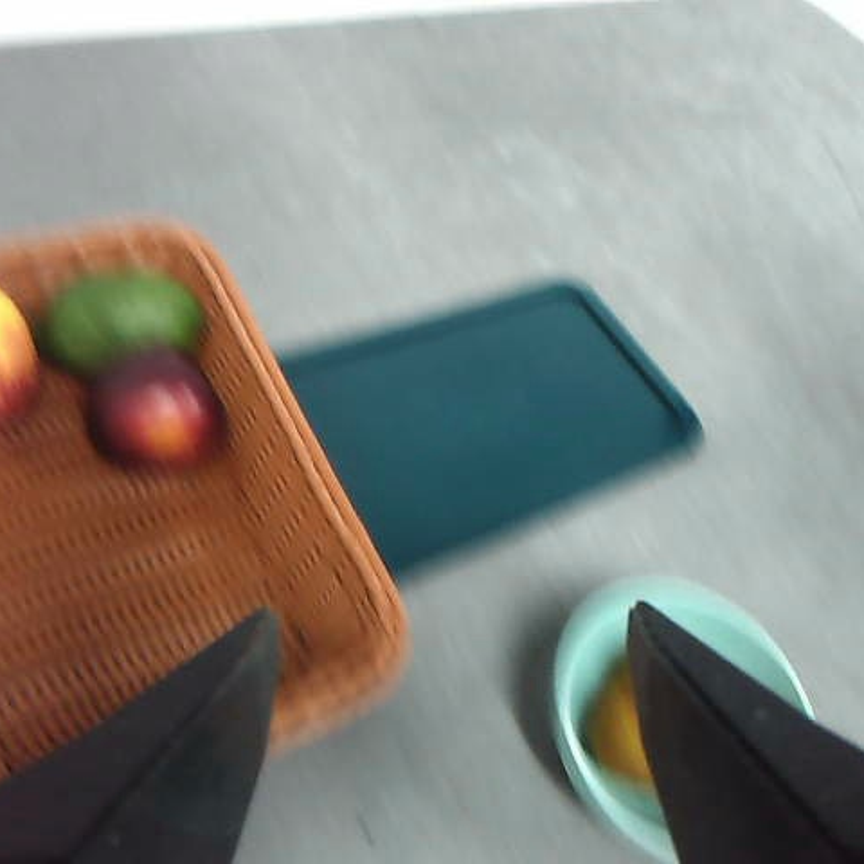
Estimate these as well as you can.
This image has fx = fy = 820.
Q: Within 5 centimeters, is the end effector aimed at the dark teal tray at pixel 465,422? Answer yes or no.
A: No
Q: How far is it from the fingertips to the bowl at pixel 593,639?
A: 30.1 centimeters, roughly.
Q: Q: lateral offset of the basket at pixel 49,576 from the end effector's fingertips.
A: Roughly 18.8 centimeters left for the basket at pixel 49,576.
Q: Robot self-check: advance 40 centimeters in gripper direction; still short of the basket at pixel 49,576? Answer yes or no.
A: No
